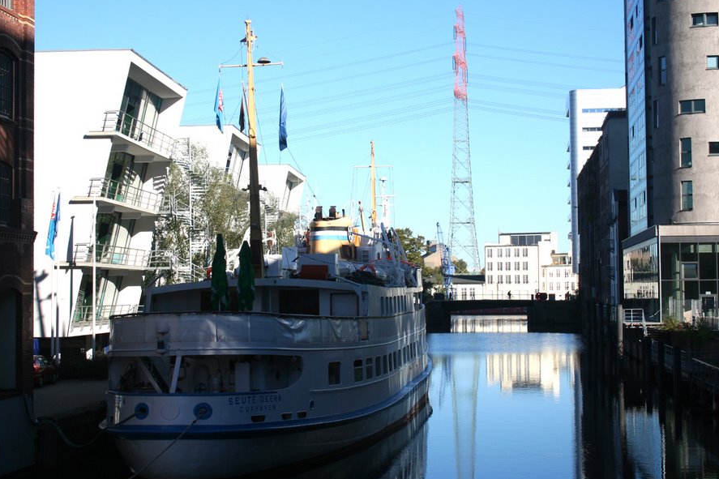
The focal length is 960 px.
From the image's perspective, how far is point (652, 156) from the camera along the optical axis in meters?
62.3

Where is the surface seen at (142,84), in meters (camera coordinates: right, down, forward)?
(-11.43, -8.15, 50.46)

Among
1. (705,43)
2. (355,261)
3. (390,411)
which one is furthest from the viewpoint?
(705,43)

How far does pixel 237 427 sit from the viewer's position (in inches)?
911

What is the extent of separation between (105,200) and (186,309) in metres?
18.4

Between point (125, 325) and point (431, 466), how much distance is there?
1067cm

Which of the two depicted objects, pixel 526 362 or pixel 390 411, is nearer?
pixel 390 411

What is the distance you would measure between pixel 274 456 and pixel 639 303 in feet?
153

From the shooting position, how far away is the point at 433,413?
4153 centimetres

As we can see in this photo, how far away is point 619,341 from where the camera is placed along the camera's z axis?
203 feet

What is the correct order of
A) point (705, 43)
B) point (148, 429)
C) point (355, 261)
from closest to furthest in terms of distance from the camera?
point (148, 429) → point (355, 261) → point (705, 43)

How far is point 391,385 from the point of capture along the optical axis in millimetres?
34248

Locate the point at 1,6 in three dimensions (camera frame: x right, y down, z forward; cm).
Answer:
(-933, -606, 2494)

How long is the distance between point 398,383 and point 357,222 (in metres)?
16.8

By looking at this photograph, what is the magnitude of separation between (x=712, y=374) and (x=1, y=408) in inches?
972

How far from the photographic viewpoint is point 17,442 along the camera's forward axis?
24107 mm

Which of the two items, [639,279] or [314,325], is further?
[639,279]

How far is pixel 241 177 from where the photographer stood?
75287mm

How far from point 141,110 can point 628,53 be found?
127ft

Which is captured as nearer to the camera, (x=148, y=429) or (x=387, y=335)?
(x=148, y=429)

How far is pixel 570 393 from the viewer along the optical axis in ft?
153

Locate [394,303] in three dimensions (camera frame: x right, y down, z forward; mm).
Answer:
(1343, 2470, 37127)

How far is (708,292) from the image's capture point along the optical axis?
2274 inches
